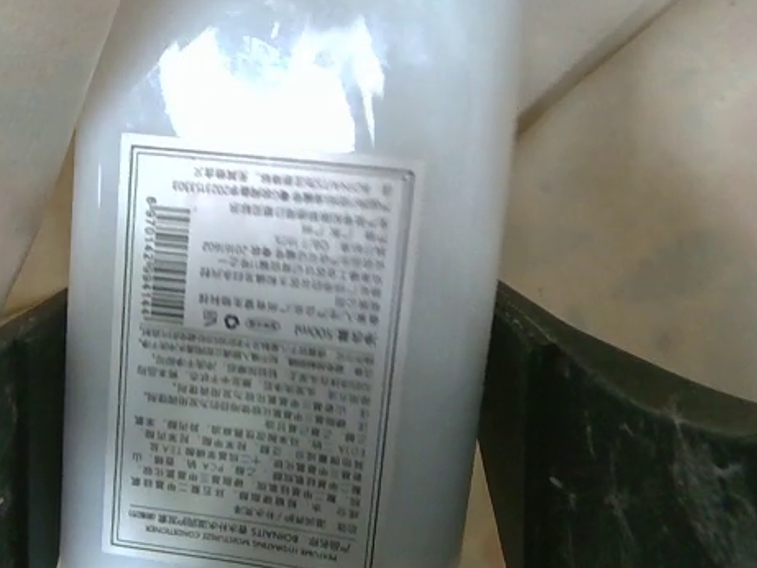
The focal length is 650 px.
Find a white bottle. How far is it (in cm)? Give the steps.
Pixel: (296, 128)
Opposite edges: (75, 202), (499, 236)
Apparent size = √((499 − 75)² + (236 − 202)²) = 425 px
True size ≈ 7.0 cm
Distance from the camera = focal length × true size ÷ apparent size = 650 × 7.0 ÷ 425 = 10.7 cm
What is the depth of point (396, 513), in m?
0.10
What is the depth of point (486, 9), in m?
0.10
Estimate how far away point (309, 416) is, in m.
0.10
